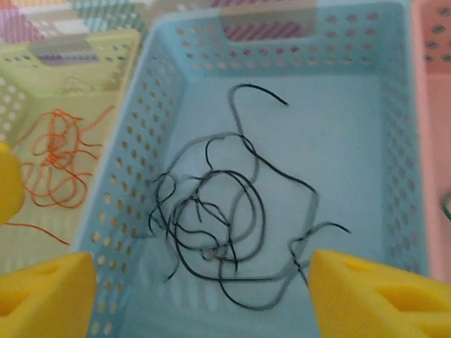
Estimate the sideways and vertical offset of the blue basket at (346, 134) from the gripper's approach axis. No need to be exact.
Right 13 centimeters; down 4 centimeters
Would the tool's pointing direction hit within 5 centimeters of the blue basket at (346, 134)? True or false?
False
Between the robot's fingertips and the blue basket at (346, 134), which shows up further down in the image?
The robot's fingertips
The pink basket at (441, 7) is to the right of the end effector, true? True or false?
True
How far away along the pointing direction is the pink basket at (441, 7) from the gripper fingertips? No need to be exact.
Around 18 centimeters
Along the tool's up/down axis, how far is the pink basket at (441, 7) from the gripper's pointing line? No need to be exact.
Up 6 centimeters
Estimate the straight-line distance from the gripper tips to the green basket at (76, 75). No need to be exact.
Around 34 centimeters
